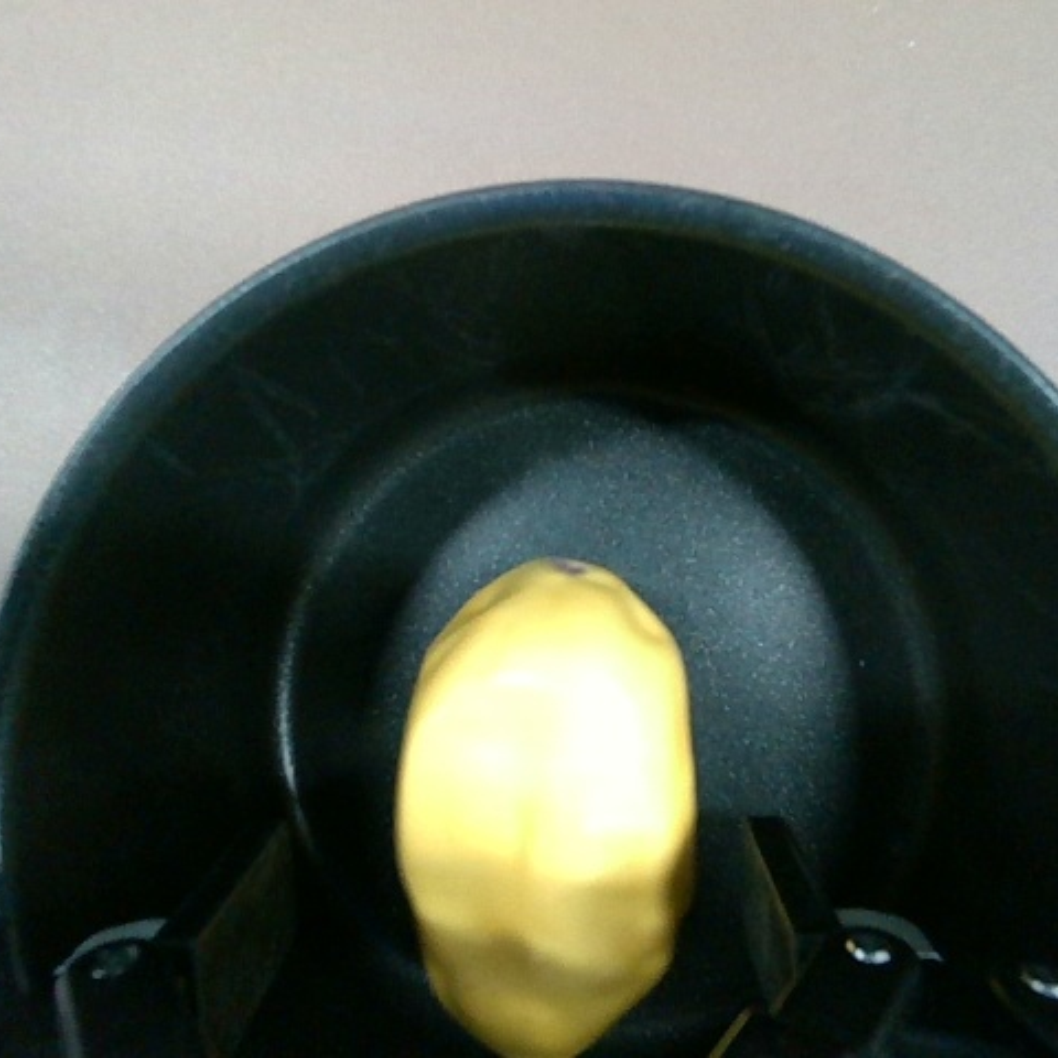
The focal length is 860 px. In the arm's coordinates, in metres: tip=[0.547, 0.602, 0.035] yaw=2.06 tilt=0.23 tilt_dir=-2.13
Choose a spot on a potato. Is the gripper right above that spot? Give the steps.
Potato: at (549, 803)
Going straight down, the gripper lands at: (517, 843)
Gap right in the image ≈ 0.009 m
Gap up in the image ≈ 0.012 m
Image right, in the arm's axes = (cos(yaw), sin(yaw)) = (cos(2.06), sin(2.06)) = (-0.470, 0.883)
Image up, in the arm's axes = (-sin(yaw), cos(yaw)) = (-0.883, -0.470)
Move = gap right × image right + gap up × image up = 0.009 × (-0.470, 0.883) + 0.012 × (-0.883, -0.470) = (-0.015, 0.002) m
Target = tip + move = (0.547, 0.602) + (-0.015, 0.002) = (0.532, 0.604) m
Distance to move = √((-0.015)² + 0.002²) = 0.015 m
Lined up (within 0.02 m)? 0.015 < 0.02, so yes
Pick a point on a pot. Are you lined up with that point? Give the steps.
Pot: at (966, 552)
Going straight down, the gripper lands at: (517, 843)
Gap right in the image ≈ 0.085 m
Gap up in the image ≈ 0.055 m
Image right, in the arm's axes = (cos(yaw), sin(yaw)) = (cos(2.06), sin(2.06)) = (-0.470, 0.883)
Image up, in the arm's axes = (-sin(yaw), cos(yaw)) = (-0.883, -0.470)
Move = gap right × image right + gap up × image up = 0.085 × (-0.470, 0.883) + 0.055 × (-0.883, -0.470) = (-0.089, 0.049) m
Target = tip + move = (0.547, 0.602) + (-0.089, 0.049) = (0.458, 0.651) m
Distance to move = √((-0.089)² + 0.049²) = 0.102 m
Lined up (within 0.02 m)? 0.102 ≥ 0.02, so no
